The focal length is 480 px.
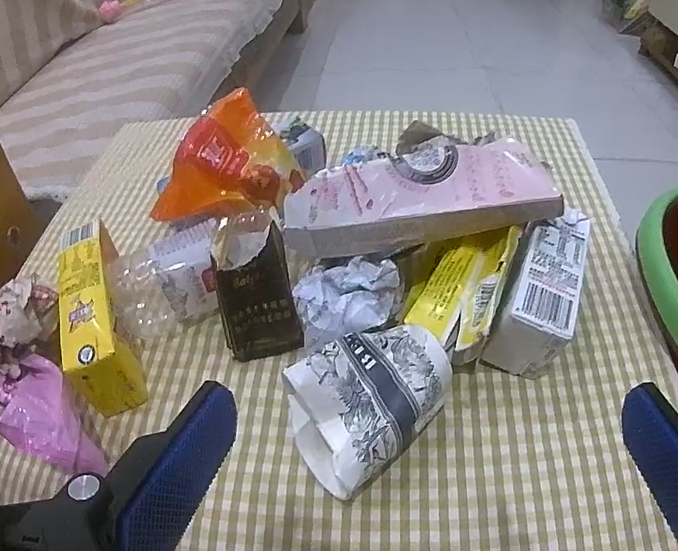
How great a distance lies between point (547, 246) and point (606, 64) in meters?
1.78

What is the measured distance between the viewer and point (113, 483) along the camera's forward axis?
74mm

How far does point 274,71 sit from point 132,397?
1.59 meters

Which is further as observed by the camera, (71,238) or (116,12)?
(116,12)

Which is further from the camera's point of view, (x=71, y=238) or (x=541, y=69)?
(x=541, y=69)

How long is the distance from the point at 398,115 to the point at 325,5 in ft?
6.90

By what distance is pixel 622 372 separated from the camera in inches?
10.00

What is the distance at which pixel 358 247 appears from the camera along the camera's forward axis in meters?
0.27

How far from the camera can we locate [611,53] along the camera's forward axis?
164.0 centimetres

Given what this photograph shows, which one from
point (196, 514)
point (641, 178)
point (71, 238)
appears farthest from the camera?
point (641, 178)

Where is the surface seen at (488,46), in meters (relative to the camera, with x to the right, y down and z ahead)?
(0.567, -0.914, 1.676)

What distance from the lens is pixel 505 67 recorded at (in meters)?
1.53

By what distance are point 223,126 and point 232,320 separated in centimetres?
13.4

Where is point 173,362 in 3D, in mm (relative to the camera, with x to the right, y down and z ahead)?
(-110, 57, 299)

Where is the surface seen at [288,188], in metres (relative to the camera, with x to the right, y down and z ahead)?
(-0.037, -0.061, 0.335)

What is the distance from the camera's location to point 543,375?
0.862 ft

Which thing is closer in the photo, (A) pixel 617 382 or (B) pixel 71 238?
(A) pixel 617 382

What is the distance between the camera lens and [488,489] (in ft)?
0.73

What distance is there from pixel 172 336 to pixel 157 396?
0.05 metres

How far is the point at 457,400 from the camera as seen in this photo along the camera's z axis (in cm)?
26.0

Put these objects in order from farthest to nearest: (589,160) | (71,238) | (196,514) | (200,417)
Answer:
(589,160), (71,238), (196,514), (200,417)

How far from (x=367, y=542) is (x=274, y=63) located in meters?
1.77

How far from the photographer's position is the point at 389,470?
23.8cm
